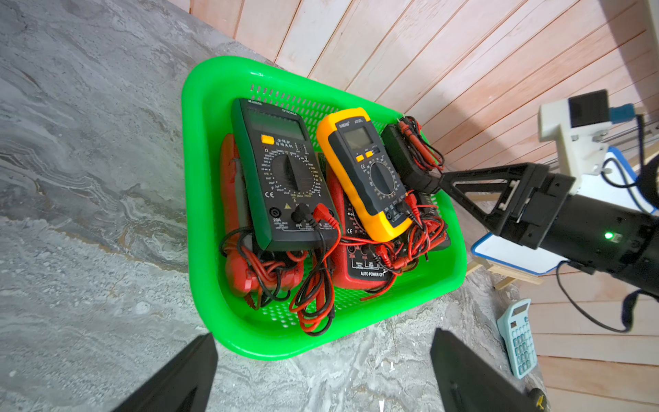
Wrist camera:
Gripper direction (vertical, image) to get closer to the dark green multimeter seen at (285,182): up.
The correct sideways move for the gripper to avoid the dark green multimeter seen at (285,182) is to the right.
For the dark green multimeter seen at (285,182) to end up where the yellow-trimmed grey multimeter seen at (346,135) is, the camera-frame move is 0.060 metres to the right, 0.049 metres up and 0.027 metres forward.
